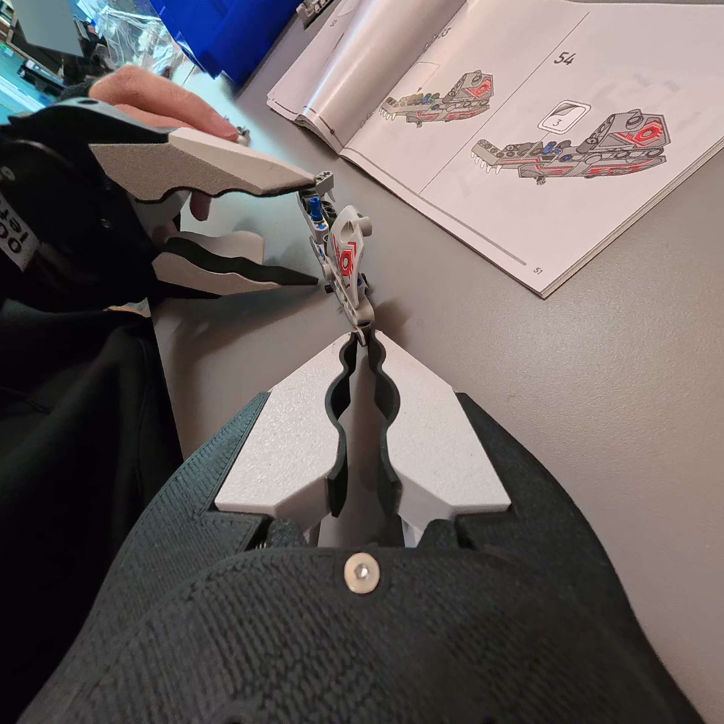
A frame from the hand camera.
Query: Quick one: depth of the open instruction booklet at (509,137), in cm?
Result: 15.6 centimeters.
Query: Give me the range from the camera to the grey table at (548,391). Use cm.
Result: 11.5 centimeters.
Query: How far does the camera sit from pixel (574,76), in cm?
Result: 14.7 centimeters.
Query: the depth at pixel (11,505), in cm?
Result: 17.5 centimeters.
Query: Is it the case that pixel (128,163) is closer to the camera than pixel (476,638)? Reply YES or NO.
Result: NO.
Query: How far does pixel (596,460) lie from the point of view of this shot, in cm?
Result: 10.2 centimeters.
